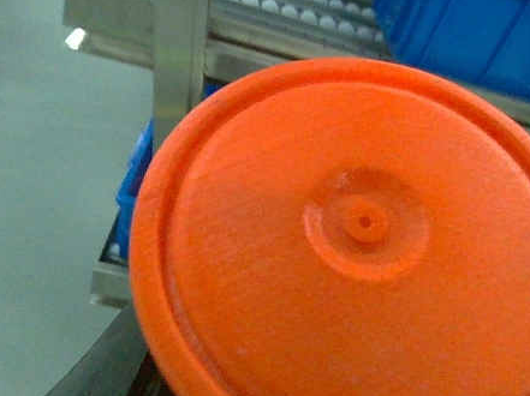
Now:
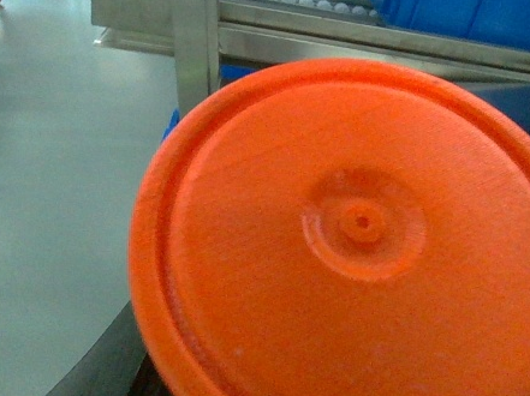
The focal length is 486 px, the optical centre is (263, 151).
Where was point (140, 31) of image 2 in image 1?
[117, 39]
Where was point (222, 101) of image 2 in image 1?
moved
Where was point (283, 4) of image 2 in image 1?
[282, 17]
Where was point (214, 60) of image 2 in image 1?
[198, 79]
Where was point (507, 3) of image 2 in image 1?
[528, 51]
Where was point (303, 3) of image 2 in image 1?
[305, 18]
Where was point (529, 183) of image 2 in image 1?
on the gripper
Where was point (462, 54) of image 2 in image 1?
hidden
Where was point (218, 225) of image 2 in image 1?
moved
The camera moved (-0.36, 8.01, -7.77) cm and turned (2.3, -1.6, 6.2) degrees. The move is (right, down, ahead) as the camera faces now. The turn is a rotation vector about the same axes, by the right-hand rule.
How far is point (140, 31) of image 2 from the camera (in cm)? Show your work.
In image 1: (117, 39)
Lens distortion: small
Corrected for the turn = (117, 39) rotated by (-2.3, 1.6, -6.2) degrees = (123, 76)
Disparity in y = 76 − 31 = 45 px
Pixels from centre = 76 − 151 = -75 px
Depth = (focal length × move down − pixels from centre × move ahead) ÷ disparity = (486 × 8.01 − (-75) × (-7.77)) ÷ 45 = (3892.86 − 582.75) ÷ 45 = 3310.11 ÷ 45 = 73.6 cm
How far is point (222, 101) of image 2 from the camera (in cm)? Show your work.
In image 1: it moved, so can't triangulate
Depth ≈ 6.9 cm
